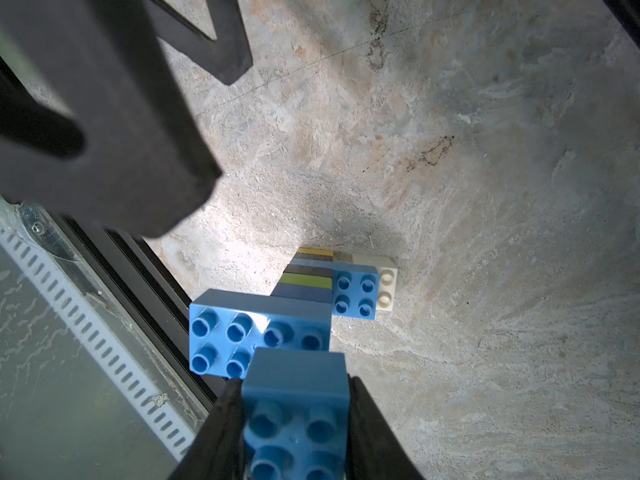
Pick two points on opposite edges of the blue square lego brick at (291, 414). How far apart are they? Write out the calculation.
Actual span ≈ 3.0 cm
Opposite edges: (245, 412), (347, 417)
Span in the image = √((347 − 245)² + (417 − 412)²) = 102 px
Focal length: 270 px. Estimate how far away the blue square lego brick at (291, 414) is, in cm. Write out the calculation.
Depth = focal length × actual span ÷ span in the image = 270 × 3.0 ÷ 102 = 7.9 cm
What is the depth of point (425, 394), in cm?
25.8
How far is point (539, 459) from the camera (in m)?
0.256
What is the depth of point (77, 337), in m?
0.295
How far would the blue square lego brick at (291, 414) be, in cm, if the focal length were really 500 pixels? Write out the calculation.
Depth = focal length × actual span ÷ span in the image = 500 × 3.0 ÷ 102 = 14.7 cm
